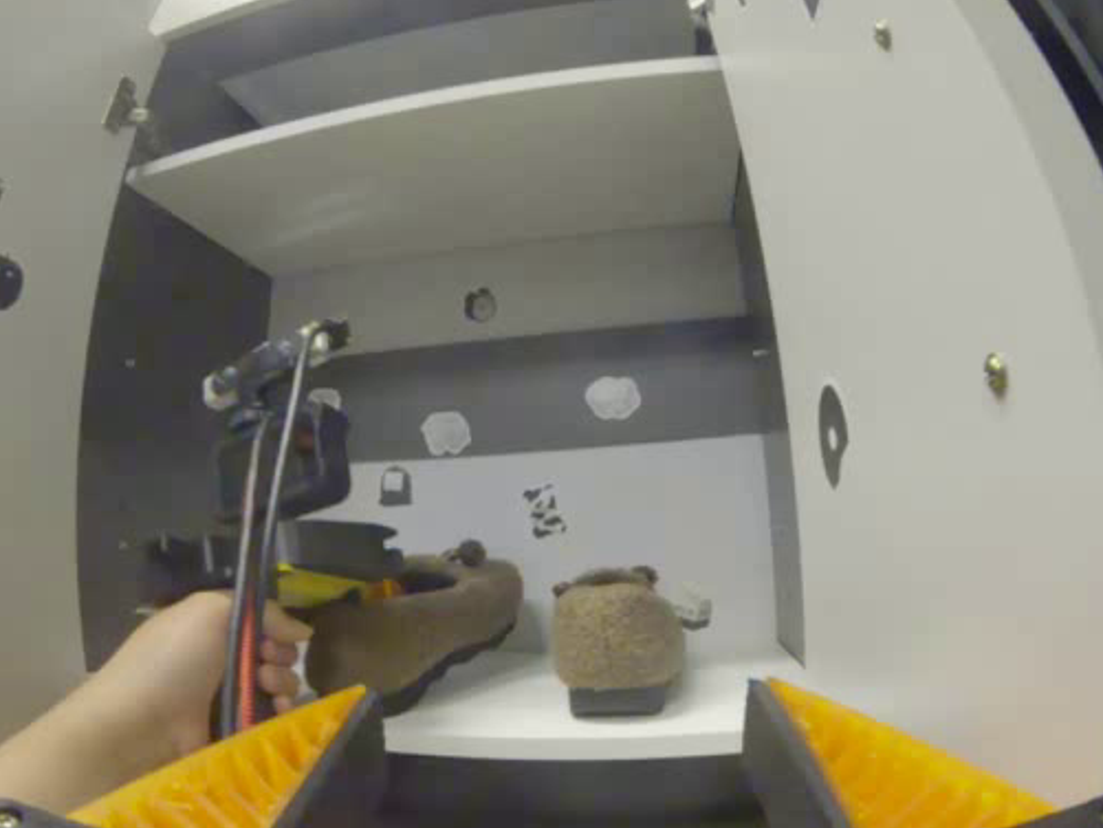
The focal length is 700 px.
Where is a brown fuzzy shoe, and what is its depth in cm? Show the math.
Position in the image: (613, 622)
Endpoints: (554, 646), (684, 638)
Size in the image = sqrt((684 - 554)^2 + (646 - 638)^2) = 130 px
True size: about 7.3 cm
Depth = focal length * true size / size in the image = 700 * 7.3 / 130 = 39.3 cm
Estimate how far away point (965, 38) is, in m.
0.10
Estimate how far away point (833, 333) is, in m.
0.24
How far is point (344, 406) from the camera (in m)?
0.68
